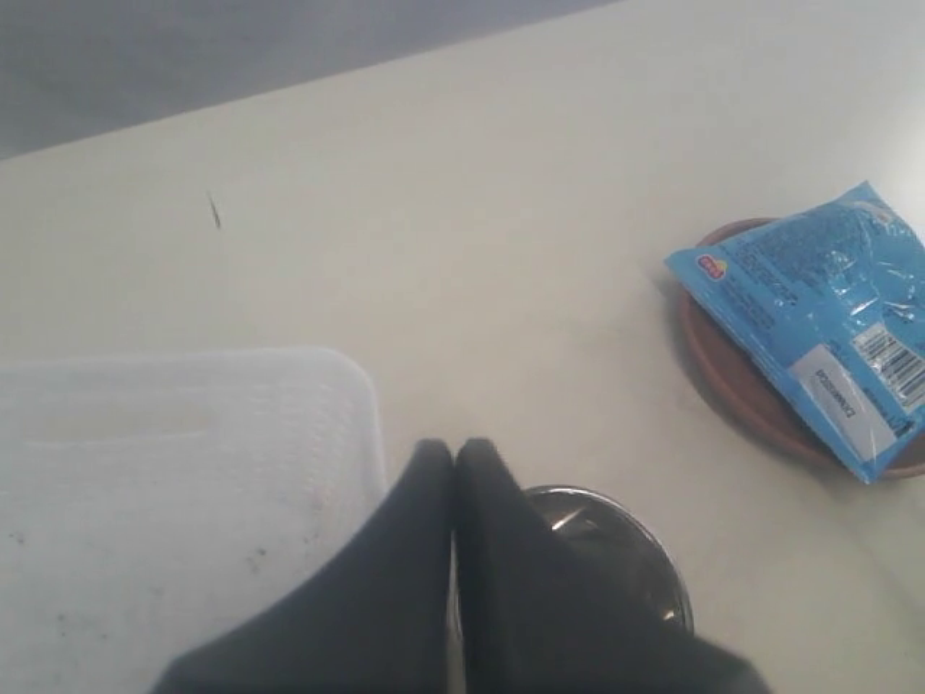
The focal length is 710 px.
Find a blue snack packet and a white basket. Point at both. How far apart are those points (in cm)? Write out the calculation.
Blue snack packet: pixel (817, 289), depth ≈ 32.5 cm
White basket: pixel (178, 490), depth ≈ 26.0 cm
Offset in the image plane ≈ 27.5 cm
Depth offset = 32.5 - 26.0 = 6.5 cm
Distance = √(offset in the image plane² + depth offset²) = √(27.5² + 6.5²) = 28.3 cm
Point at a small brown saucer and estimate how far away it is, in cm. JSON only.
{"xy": [737, 382], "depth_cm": 32.8}
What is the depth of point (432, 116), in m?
0.419
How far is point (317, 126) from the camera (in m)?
0.396
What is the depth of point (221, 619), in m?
0.244
